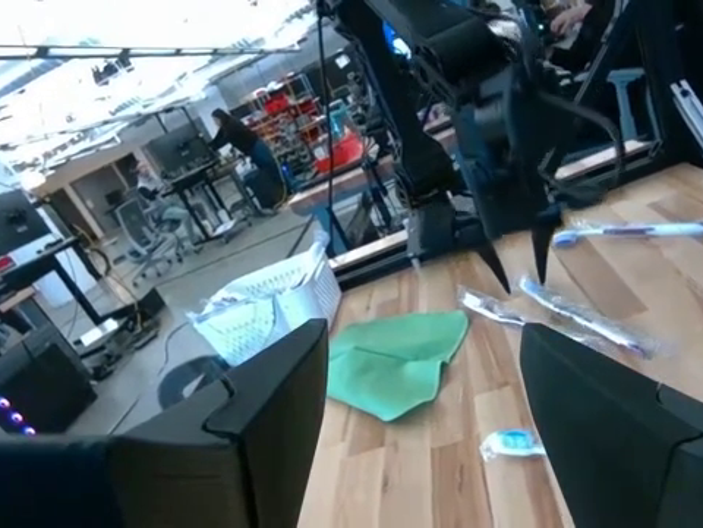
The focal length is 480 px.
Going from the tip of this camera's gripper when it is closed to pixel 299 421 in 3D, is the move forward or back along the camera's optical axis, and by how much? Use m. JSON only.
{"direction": "back", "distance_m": 0.028}

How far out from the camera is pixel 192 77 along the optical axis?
5.092 meters

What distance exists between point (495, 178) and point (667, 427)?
415 mm

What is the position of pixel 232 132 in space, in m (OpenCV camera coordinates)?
(-1.238, -1.372, 5.074)

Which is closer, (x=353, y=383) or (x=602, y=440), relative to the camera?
(x=602, y=440)

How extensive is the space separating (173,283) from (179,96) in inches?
77.55

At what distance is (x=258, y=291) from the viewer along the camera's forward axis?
0.768m

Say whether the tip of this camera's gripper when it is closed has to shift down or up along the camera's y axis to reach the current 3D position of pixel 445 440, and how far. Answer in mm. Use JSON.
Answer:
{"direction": "down", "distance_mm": 130}

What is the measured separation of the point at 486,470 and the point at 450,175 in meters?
0.449

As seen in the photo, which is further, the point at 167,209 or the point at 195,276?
the point at 167,209

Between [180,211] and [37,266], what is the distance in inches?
71.37

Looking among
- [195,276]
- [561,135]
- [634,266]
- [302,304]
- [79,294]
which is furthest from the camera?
[195,276]

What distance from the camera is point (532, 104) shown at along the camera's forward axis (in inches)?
15.60

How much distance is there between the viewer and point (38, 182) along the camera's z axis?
482.1cm

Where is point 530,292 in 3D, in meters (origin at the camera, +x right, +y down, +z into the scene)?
(0.207, 0.033, 0.533)

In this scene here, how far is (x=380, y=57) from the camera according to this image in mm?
640

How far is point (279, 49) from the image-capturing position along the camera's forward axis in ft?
17.098

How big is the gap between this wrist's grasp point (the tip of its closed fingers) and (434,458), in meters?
0.314

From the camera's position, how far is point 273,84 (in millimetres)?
5263

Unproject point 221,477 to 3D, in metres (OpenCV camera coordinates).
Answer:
(-0.014, 0.023, 0.053)

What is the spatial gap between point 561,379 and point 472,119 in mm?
396

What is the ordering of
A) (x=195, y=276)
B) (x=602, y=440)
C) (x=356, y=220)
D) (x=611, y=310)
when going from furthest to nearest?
(x=195, y=276), (x=356, y=220), (x=611, y=310), (x=602, y=440)

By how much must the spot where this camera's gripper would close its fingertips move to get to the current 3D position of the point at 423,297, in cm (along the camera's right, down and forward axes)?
(8.2, 2.5, 53.7)

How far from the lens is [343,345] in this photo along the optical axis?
59.9cm

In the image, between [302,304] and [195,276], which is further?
[195,276]

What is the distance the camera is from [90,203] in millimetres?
5030

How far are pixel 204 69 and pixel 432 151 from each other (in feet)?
16.611
